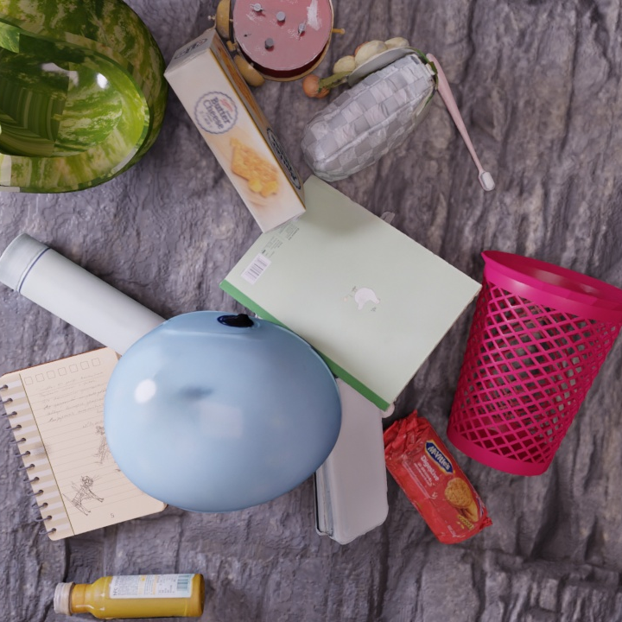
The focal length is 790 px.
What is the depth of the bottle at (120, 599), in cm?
101.8
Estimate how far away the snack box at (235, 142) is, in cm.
88.3
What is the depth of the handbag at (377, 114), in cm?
91.2
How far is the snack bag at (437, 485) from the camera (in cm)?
99.4
